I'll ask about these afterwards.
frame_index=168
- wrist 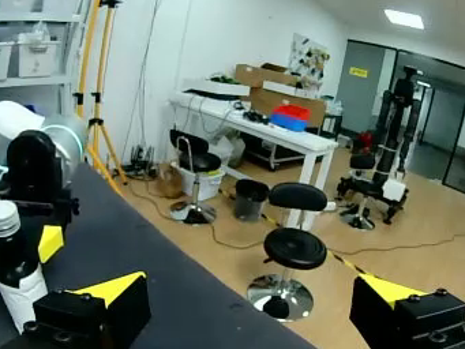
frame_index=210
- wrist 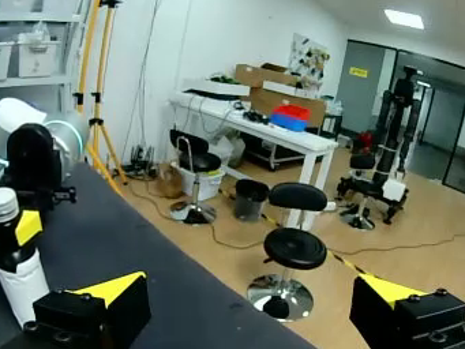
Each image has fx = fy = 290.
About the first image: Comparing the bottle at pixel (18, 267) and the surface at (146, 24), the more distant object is the surface at (146, 24).
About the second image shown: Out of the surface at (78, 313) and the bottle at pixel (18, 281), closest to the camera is the surface at (78, 313).
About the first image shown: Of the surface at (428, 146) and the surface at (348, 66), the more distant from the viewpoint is the surface at (348, 66).
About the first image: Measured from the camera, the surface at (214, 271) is 5.1 ft away.
